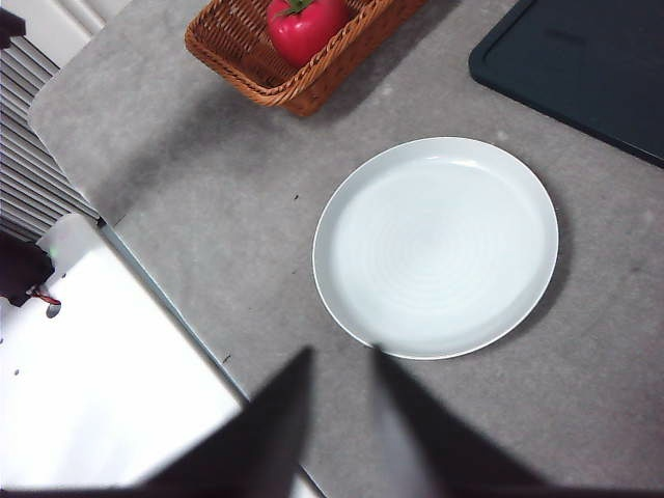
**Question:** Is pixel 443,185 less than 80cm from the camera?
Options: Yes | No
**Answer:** Yes

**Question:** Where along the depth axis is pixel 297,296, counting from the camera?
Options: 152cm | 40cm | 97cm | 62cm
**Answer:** 40cm

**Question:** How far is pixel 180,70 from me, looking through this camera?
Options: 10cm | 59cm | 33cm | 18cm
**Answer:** 59cm

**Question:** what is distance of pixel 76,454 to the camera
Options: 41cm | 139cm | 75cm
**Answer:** 41cm

